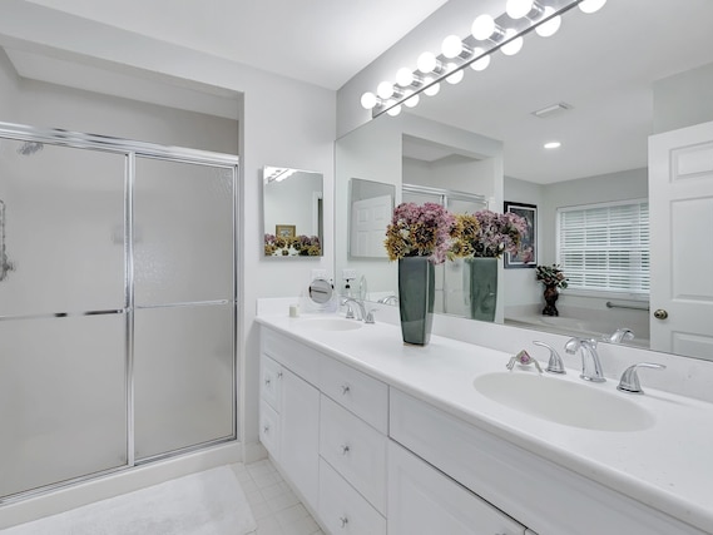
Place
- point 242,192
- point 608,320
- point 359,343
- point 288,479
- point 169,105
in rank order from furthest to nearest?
point 169,105 > point 242,192 > point 288,479 > point 359,343 > point 608,320

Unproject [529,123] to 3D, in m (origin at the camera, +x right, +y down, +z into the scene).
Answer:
(0.67, -0.55, 1.32)

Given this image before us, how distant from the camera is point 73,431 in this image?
1889mm

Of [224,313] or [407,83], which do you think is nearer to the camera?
[407,83]

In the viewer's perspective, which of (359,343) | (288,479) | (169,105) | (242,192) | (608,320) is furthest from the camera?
(169,105)

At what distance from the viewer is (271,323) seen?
189 centimetres

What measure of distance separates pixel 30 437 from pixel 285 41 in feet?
8.24

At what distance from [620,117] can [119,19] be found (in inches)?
88.0

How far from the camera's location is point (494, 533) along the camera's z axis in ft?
2.48

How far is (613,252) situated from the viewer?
1.11 metres

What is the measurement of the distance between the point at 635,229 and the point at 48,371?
108 inches

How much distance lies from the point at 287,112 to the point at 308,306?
1.29 m

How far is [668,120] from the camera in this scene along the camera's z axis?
970 millimetres

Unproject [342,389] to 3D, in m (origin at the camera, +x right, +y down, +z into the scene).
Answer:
(-0.05, 0.45, 1.29)

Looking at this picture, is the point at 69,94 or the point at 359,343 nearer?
the point at 359,343

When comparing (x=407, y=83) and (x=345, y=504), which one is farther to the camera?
(x=407, y=83)

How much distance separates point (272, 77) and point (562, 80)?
5.54ft

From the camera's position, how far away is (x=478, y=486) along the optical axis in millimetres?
796

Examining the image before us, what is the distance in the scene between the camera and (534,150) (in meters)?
1.31

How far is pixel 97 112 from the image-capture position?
2.37 metres

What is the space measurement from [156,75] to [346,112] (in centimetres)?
113

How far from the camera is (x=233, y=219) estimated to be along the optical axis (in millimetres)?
2243

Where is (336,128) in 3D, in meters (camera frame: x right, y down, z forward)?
(-0.14, -0.99, 2.44)
